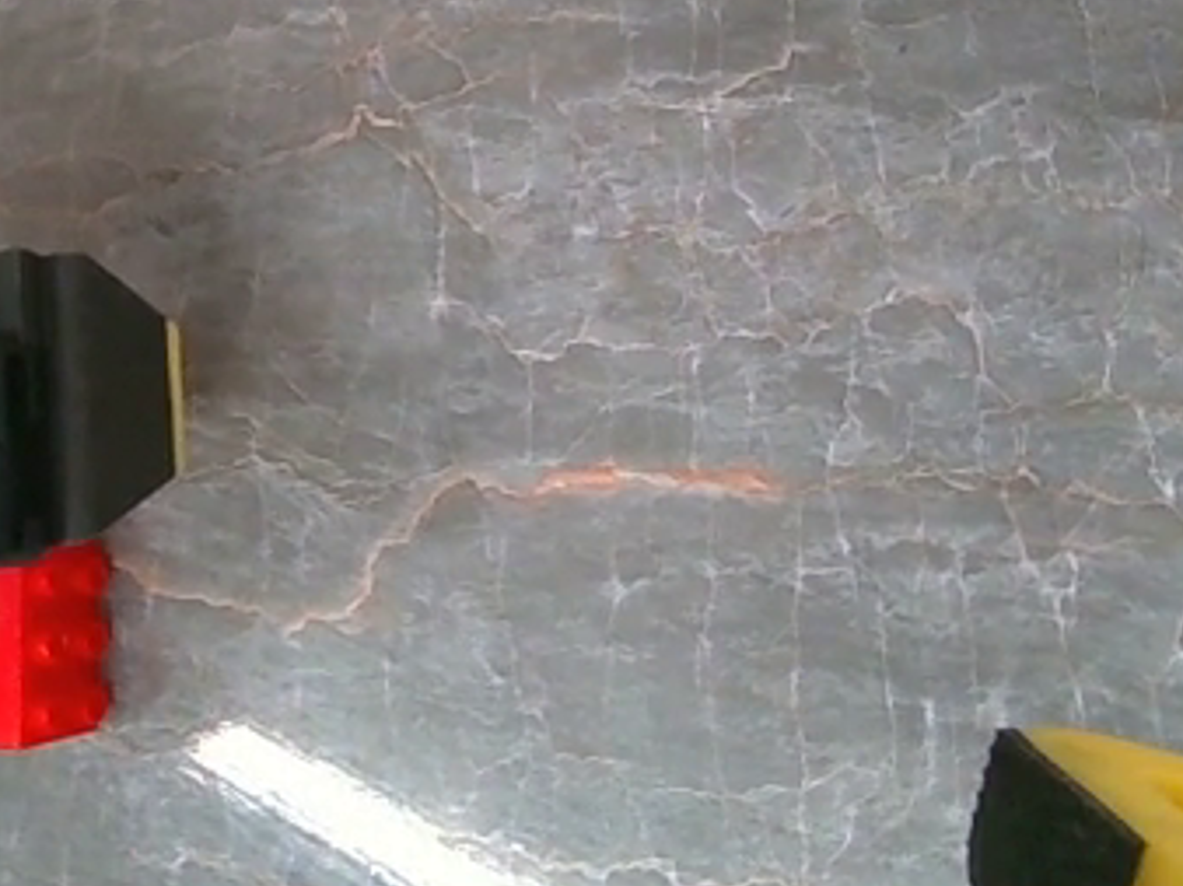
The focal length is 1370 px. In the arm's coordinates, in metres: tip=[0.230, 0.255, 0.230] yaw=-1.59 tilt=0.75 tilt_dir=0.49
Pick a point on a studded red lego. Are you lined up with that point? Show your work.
Studded red lego: at (33, 649)
Going straight down, the gripper lands at: (834, 618)
Gap right in the picture ~ -0.183 m
Gap up in the picture ~ -0.011 m
Picture right, in the arm's axes = (cos(yaw), sin(yaw)) = (cos(-1.59), sin(-1.59)) = (-0.019, -1.000)
Picture up, in the arm's axes = (-sin(yaw), cos(yaw)) = (1.000, -0.019)
Move = gap right * picture right + gap up * picture up = -0.183 * (-0.019, -1.000) + (-0.011) * (1.000, -0.019) = (-0.008, 0.183) m
New position = tip + move = (0.230, 0.255) + (-0.008, 0.183) = (0.222, 0.438) m
Length of the move = sqrt((-0.008)**2 + 0.183**2) = 0.183 m
Lined up (within 0.02 m)? 0.183 >= 0.02, so no
